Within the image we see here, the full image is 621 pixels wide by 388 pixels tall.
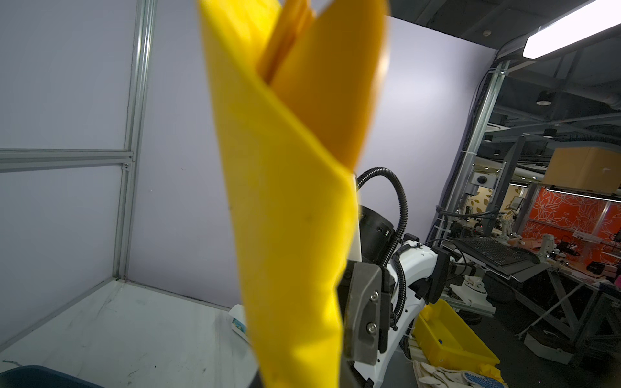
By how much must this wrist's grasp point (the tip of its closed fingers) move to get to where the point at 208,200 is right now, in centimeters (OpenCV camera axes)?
(-31.7, -2.3, 62.7)

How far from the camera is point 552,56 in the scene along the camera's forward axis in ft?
1.65

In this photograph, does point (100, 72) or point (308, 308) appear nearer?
point (308, 308)

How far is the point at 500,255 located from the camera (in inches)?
25.55

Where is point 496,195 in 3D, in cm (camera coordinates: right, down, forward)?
(52.0, 1.1, 58.8)

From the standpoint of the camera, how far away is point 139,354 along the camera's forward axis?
51.8 centimetres

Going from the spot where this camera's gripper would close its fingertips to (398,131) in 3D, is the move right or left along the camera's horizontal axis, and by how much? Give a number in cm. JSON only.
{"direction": "right", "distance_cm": 29.1}

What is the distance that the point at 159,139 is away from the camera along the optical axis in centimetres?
69.1

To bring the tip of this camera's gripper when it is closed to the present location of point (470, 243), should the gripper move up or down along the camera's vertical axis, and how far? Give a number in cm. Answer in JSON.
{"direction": "down", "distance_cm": 9.8}

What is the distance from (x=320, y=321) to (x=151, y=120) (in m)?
0.82

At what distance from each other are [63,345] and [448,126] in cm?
112.7

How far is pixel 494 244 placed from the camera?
71.8 cm

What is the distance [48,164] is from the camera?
0.48 metres

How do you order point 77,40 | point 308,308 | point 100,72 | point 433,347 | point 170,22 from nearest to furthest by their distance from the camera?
point 308,308 < point 77,40 < point 100,72 < point 170,22 < point 433,347

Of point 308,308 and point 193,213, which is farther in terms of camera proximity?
point 193,213

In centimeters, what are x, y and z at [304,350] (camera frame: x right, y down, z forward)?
(0.0, 4.4, 6.4)

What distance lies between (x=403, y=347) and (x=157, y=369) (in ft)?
2.35

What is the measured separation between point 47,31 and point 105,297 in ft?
2.08

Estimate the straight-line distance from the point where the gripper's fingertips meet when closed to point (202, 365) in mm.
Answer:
614

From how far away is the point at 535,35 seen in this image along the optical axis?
51.3 centimetres

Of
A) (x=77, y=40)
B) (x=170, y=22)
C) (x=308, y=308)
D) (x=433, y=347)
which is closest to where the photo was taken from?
(x=308, y=308)

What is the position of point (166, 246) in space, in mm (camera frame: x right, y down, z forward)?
(-478, 180, 753)

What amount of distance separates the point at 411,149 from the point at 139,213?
910 mm

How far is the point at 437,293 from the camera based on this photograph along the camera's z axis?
17.11 inches

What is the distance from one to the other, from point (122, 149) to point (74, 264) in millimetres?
326

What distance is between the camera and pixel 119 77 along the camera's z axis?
610 millimetres
